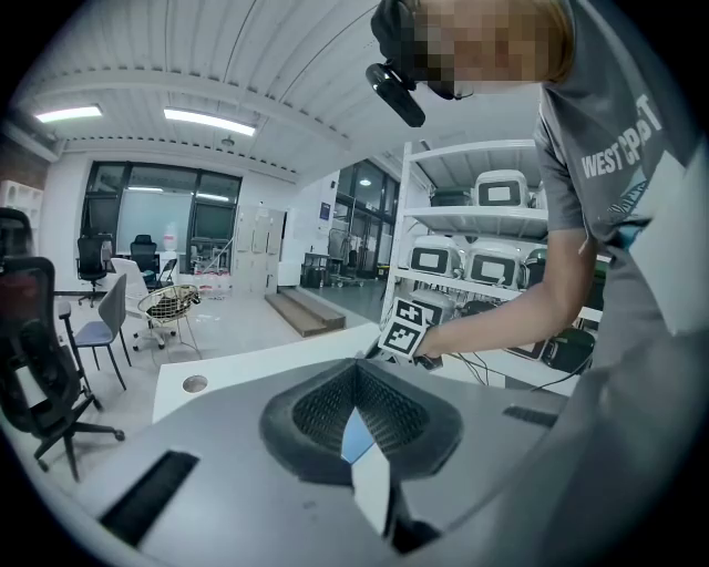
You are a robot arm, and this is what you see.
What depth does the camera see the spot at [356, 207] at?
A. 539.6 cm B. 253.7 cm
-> A
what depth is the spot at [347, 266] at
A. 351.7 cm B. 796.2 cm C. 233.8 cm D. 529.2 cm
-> D
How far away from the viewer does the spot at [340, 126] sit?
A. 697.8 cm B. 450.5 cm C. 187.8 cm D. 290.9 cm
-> C
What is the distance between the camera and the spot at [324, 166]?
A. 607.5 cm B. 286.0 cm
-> B
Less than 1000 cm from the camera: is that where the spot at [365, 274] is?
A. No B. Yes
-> B
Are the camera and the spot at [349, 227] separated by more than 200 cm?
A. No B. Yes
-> B
